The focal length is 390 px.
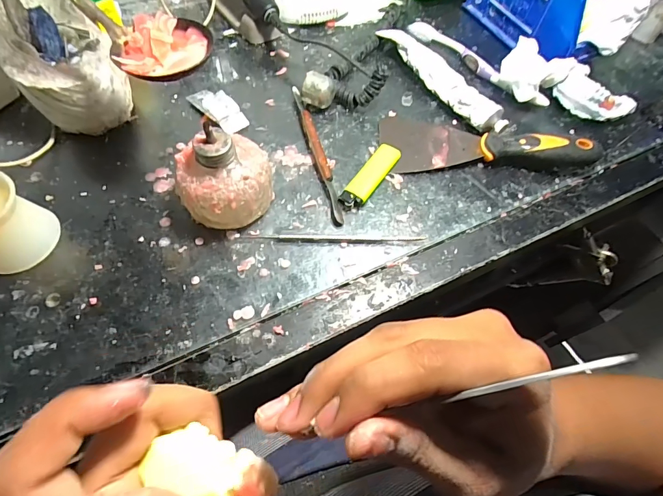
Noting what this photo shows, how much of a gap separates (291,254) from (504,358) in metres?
0.20

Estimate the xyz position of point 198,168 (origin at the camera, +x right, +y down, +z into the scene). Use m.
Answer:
(-0.102, -0.061, 0.297)

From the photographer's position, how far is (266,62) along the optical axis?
1.440 ft

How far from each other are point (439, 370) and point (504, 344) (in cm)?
3.7

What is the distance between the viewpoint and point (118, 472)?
0.15 m

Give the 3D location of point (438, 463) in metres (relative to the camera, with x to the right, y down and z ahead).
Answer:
(0.042, 0.084, 0.151)

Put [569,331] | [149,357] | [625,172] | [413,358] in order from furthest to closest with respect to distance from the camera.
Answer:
[569,331], [625,172], [149,357], [413,358]

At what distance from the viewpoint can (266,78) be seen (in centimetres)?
42.6

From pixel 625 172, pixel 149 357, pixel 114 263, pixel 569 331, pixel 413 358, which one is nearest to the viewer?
pixel 413 358

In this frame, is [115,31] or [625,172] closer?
[115,31]

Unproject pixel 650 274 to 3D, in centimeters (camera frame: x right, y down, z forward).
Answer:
(49.1, 4.1, 59.5)

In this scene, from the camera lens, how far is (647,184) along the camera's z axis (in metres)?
0.38

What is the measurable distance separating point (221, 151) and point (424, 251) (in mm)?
185

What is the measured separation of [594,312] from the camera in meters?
0.70

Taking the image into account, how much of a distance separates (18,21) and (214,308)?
0.27m

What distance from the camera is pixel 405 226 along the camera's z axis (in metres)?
0.34

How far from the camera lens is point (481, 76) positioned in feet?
1.43

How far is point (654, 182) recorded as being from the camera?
1.241 ft

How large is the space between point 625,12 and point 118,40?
0.48m

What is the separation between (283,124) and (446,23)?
0.890 ft

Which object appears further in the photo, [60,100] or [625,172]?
[625,172]

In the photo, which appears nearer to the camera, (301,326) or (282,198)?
(301,326)

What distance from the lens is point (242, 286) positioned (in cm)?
30.8
